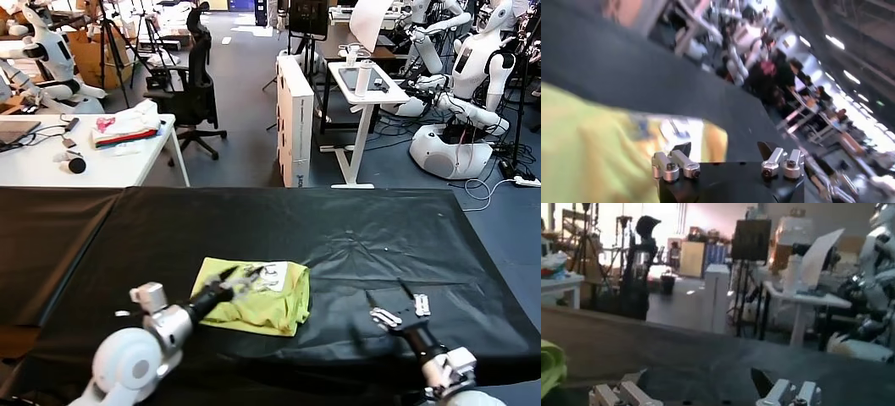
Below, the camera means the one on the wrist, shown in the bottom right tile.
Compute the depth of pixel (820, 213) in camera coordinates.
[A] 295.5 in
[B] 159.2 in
[A]
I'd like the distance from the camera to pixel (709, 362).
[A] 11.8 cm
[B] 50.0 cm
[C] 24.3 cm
[B]
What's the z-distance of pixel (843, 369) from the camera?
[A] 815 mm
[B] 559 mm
[B]
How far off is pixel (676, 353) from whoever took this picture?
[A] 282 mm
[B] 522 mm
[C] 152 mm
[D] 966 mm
[B]
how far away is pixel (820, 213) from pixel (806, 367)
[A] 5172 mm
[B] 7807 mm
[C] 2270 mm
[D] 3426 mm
[B]
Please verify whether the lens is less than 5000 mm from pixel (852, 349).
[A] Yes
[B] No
[A]
